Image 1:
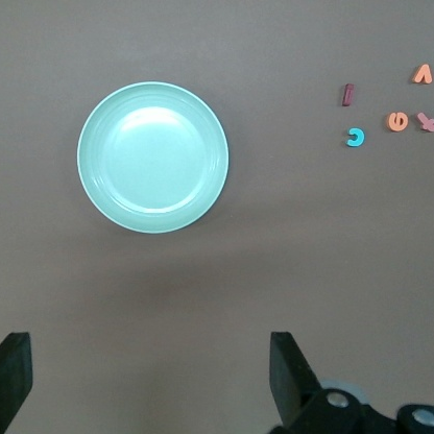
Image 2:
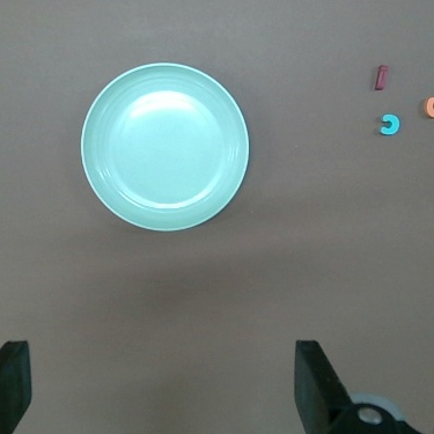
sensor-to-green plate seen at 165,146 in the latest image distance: 54.7 cm
